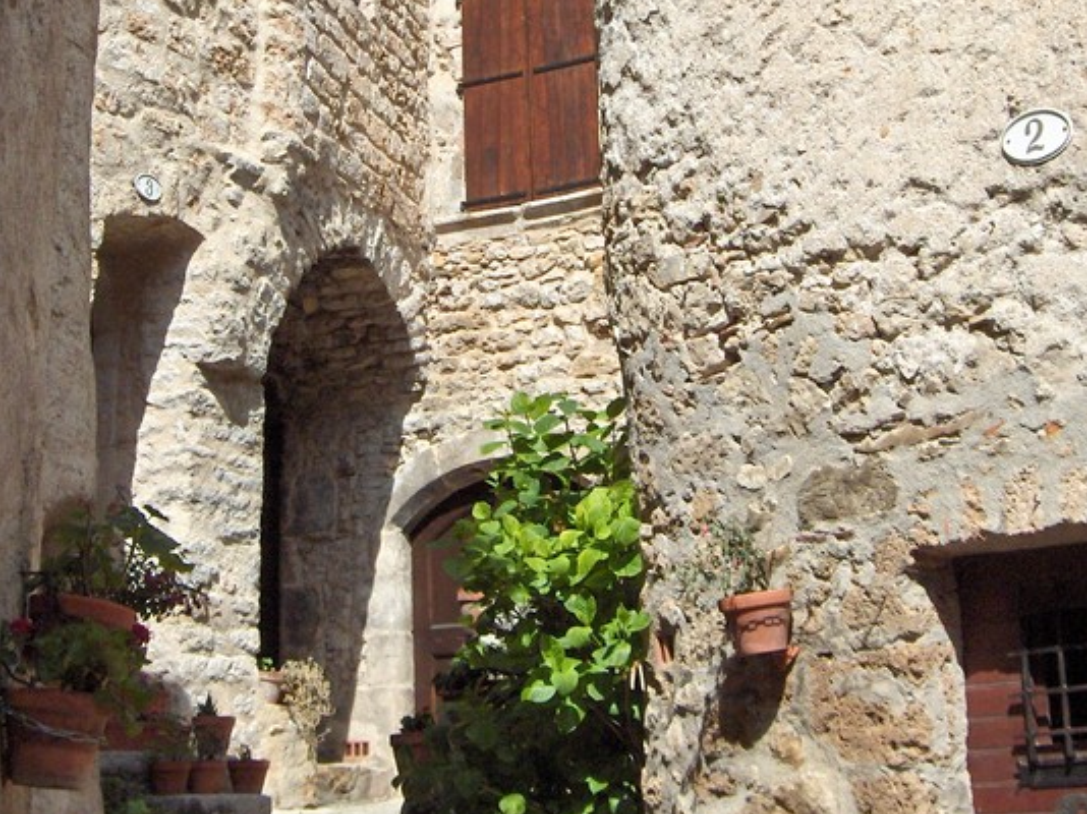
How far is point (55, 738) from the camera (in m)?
3.957
